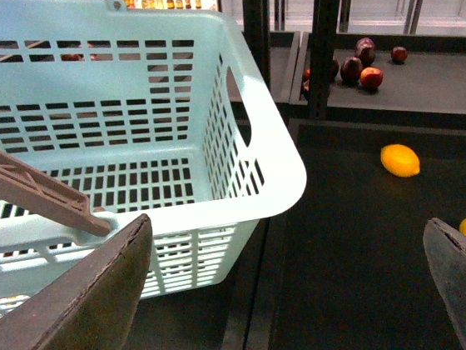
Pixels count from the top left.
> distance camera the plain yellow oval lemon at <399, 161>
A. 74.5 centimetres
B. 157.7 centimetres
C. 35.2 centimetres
A. 74.5 centimetres
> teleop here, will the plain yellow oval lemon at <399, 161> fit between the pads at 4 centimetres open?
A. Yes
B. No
B. No
